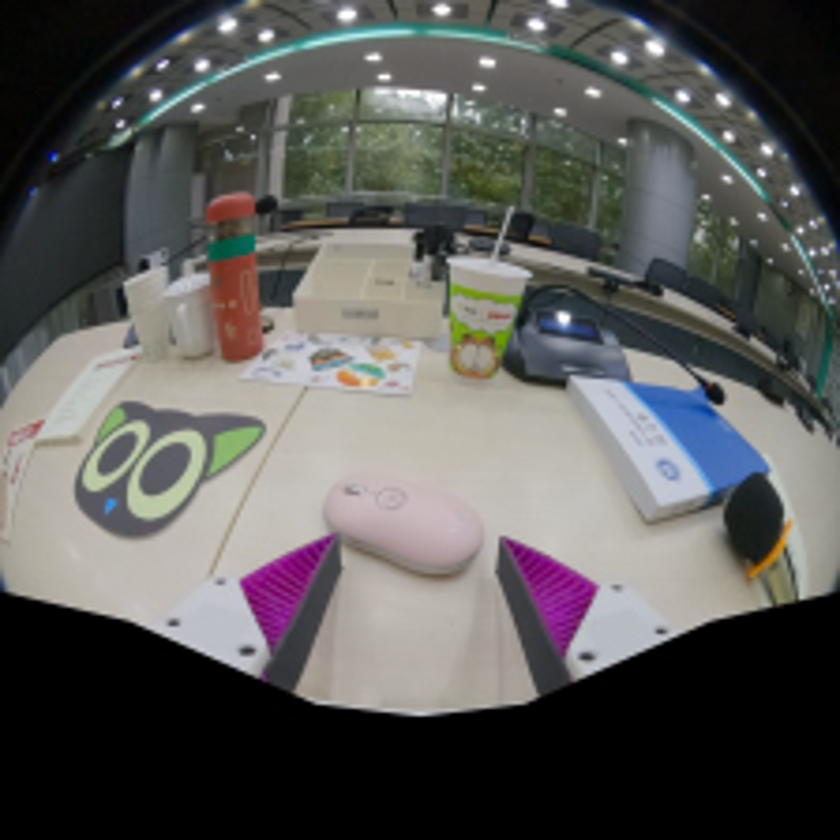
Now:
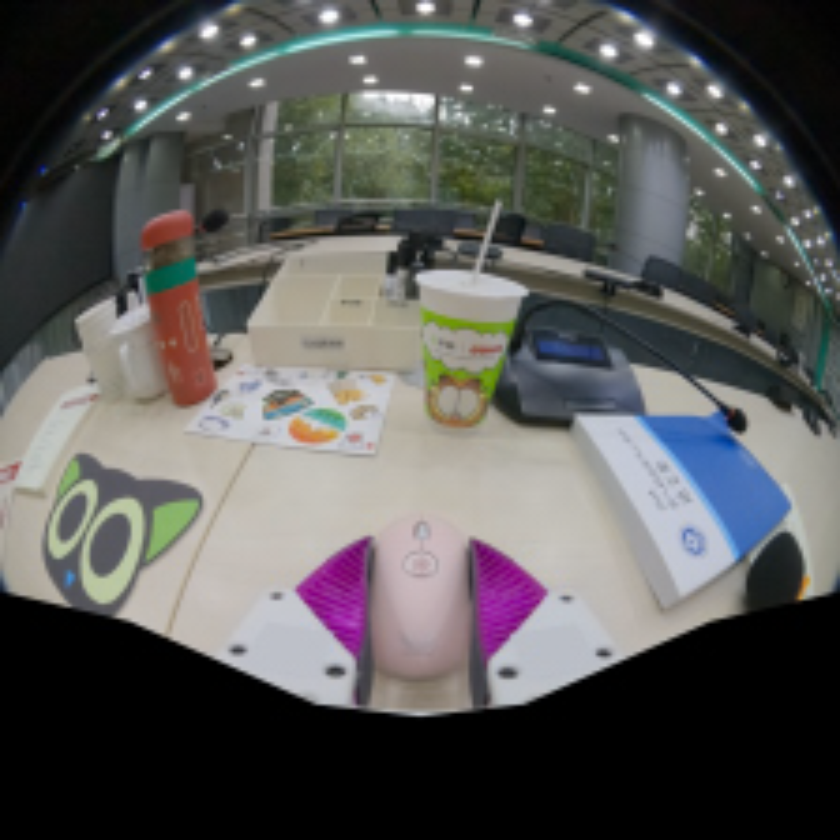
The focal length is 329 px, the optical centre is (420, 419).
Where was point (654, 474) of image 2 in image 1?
[635, 421]
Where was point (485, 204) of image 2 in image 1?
[494, 200]
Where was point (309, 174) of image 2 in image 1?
[319, 167]
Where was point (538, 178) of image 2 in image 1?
[547, 177]
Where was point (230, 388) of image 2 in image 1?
[277, 348]
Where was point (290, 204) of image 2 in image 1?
[299, 196]
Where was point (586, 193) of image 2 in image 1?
[595, 193]
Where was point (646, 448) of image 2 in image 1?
[629, 403]
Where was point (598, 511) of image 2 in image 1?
[588, 446]
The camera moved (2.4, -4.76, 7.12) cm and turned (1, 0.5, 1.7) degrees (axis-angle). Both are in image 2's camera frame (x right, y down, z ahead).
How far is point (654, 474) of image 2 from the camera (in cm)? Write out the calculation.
Same point in image 1: (635, 421)
Lens distortion: too large to triangulate
Depth ≈ 23.0 cm
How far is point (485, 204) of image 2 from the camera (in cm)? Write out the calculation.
Same point in image 1: (494, 200)
Lens distortion: too large to triangulate
Depth ≈ 397.6 cm
